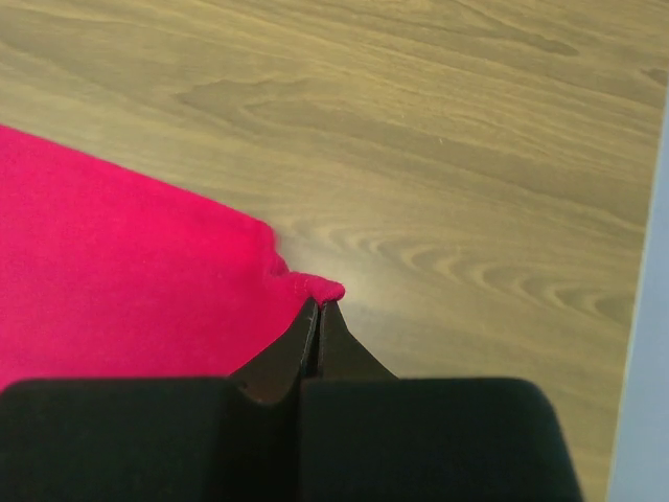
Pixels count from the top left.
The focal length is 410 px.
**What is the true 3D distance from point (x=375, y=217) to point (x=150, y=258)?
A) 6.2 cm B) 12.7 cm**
B

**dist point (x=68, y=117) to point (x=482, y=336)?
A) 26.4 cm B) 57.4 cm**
A

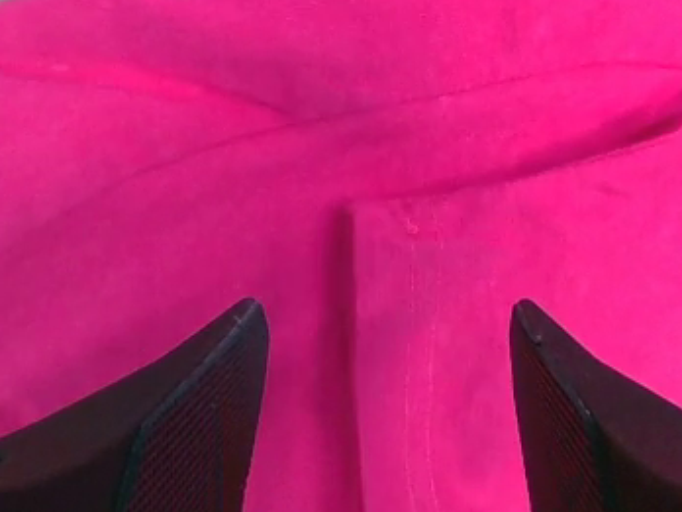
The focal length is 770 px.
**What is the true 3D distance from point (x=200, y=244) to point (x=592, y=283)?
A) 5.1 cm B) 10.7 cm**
B

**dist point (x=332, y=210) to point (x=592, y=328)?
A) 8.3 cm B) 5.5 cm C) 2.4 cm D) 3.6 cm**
A

